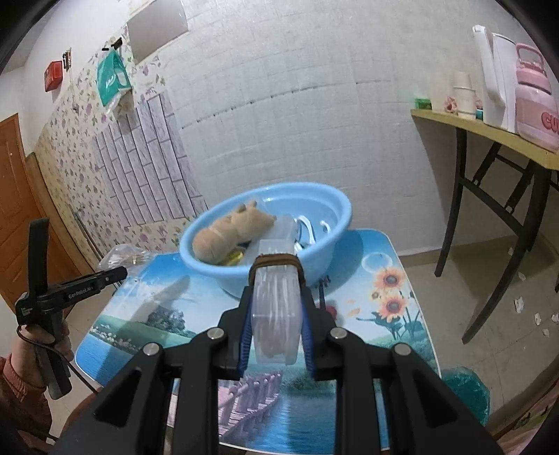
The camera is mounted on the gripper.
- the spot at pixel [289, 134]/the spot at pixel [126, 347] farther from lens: The spot at pixel [289, 134].
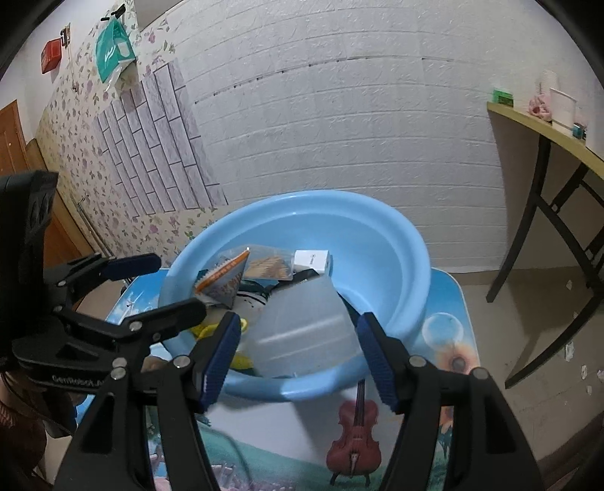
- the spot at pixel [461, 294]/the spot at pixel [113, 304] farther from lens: The spot at pixel [113, 304].
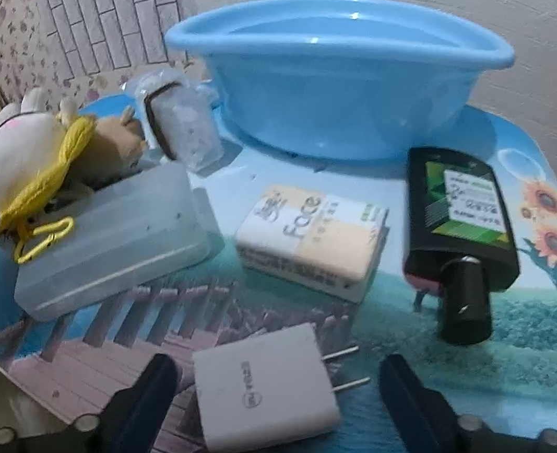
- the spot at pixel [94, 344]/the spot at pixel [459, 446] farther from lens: The spot at pixel [94, 344].
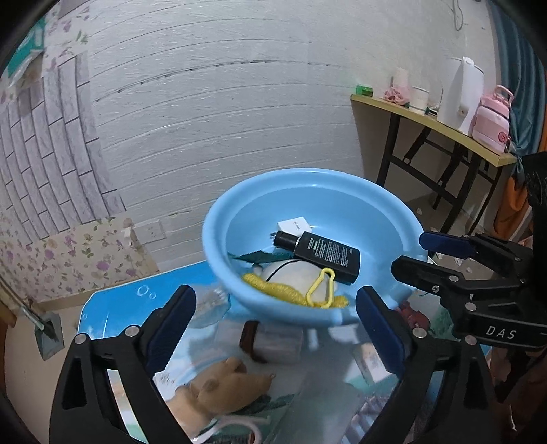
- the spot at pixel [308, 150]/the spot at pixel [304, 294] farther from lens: The spot at pixel [308, 150].
